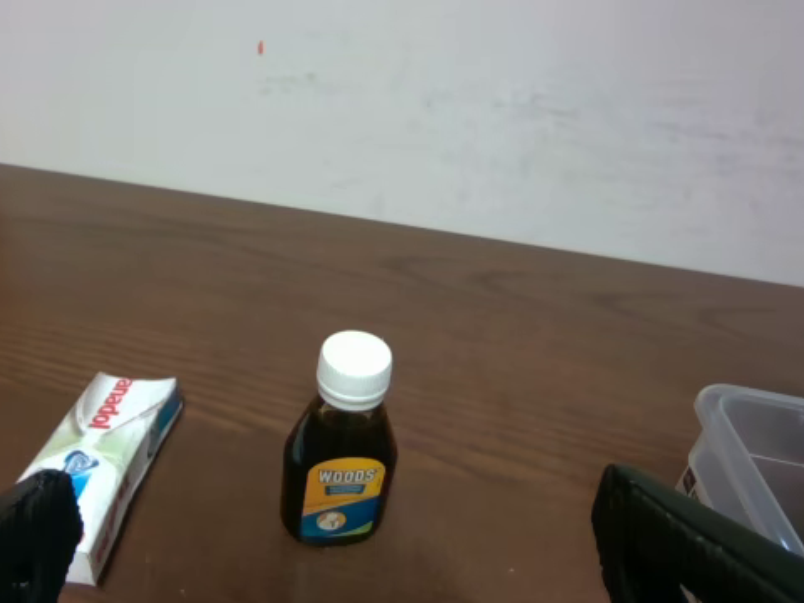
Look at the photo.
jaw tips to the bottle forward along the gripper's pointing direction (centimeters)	11
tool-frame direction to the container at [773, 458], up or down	down
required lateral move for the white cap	right
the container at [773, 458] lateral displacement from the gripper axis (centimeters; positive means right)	21
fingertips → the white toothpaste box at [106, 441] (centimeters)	21
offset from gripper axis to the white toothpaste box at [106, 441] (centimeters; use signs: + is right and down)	(-11, 11)
